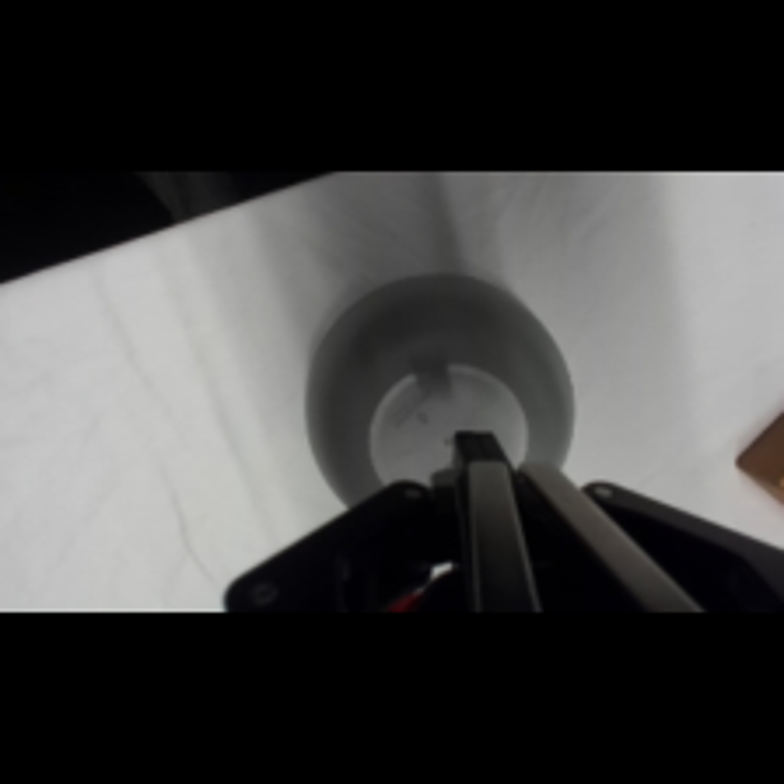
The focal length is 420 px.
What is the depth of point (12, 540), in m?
0.304
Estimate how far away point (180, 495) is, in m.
0.297
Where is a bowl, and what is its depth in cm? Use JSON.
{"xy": [439, 404], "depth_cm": 21.9}
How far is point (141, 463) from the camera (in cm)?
29.2
